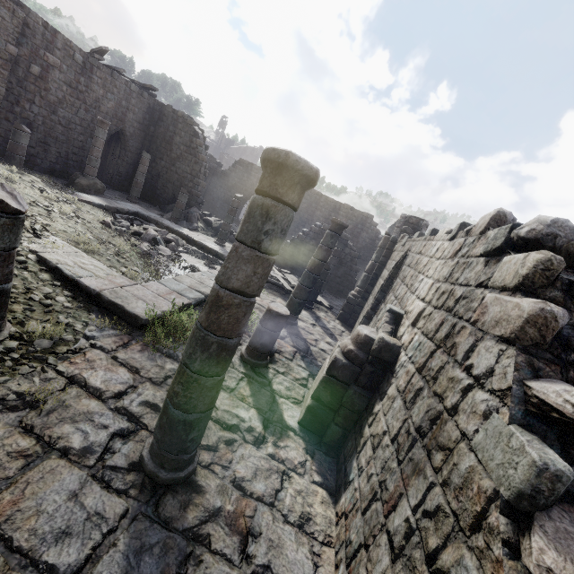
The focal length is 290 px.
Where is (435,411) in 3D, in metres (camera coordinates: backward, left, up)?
(-2.89, -1.49, -1.25)

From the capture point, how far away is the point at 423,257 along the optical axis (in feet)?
22.4

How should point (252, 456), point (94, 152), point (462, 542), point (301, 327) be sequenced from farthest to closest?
point (94, 152)
point (301, 327)
point (252, 456)
point (462, 542)

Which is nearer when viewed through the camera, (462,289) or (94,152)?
(462,289)

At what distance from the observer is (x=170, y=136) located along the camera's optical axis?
2108 cm

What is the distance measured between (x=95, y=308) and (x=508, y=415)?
695 cm

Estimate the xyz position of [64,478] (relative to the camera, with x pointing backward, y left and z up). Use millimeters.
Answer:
(-3088, 2398, -2060)

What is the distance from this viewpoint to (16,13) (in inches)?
476

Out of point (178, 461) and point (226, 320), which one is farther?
point (178, 461)

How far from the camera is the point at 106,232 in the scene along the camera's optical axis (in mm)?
10719

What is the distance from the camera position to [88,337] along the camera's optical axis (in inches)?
207

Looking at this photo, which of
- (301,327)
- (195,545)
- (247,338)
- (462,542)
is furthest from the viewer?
(301,327)

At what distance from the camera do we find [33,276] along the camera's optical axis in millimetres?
5898

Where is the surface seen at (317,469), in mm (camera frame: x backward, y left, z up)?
(-4754, -498, -3023)

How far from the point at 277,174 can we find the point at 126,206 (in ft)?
50.8

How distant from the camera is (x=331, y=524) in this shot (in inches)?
154

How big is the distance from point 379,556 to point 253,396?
3.52 meters

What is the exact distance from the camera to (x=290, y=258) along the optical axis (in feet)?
65.7

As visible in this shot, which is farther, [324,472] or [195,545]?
[324,472]

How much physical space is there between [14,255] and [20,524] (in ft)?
11.0

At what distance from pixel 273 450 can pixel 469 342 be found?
3505 millimetres

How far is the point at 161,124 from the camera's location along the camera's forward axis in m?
21.2

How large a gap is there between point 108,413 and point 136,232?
994 cm
